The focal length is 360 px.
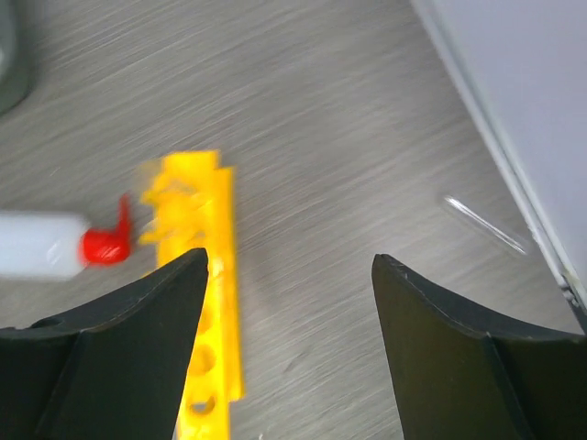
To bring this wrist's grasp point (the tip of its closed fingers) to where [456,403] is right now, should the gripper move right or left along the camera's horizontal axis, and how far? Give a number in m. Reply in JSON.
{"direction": "right", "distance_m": 0.037}

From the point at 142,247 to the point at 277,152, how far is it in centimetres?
17.0

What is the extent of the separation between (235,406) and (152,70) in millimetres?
358

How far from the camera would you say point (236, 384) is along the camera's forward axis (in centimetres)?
28.4

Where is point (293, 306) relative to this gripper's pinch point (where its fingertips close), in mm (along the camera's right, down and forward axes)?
(2, 71, 220)

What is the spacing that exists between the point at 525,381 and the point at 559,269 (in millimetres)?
411

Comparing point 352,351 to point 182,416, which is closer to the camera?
point 182,416

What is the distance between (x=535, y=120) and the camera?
0.379 m

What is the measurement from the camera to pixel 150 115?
1.218 ft

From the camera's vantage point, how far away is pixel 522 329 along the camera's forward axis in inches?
2.82

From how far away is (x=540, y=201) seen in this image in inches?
15.15

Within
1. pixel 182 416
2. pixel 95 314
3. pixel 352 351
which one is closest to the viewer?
pixel 95 314

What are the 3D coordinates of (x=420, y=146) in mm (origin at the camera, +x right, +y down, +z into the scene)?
(133, -78, 379)

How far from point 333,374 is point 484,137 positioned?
29.6cm

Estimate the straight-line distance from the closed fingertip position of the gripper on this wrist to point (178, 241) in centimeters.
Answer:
16.0

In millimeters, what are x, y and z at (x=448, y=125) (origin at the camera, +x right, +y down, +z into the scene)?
(164, -101, 381)

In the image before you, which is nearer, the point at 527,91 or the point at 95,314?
the point at 95,314

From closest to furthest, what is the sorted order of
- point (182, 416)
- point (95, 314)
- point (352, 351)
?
1. point (95, 314)
2. point (182, 416)
3. point (352, 351)

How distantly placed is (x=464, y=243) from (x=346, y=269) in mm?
128

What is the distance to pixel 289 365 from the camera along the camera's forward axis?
367 mm

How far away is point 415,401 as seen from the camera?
0.322ft

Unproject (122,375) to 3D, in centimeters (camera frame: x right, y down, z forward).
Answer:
(-3.8, 3.4, 7.8)

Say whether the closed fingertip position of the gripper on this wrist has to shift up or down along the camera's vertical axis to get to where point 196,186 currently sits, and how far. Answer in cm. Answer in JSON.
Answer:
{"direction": "up", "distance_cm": 4.4}

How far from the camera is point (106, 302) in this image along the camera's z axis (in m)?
0.089

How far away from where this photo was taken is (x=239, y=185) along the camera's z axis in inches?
14.63

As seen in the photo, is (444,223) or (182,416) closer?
(182,416)

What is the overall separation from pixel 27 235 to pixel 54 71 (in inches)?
7.02
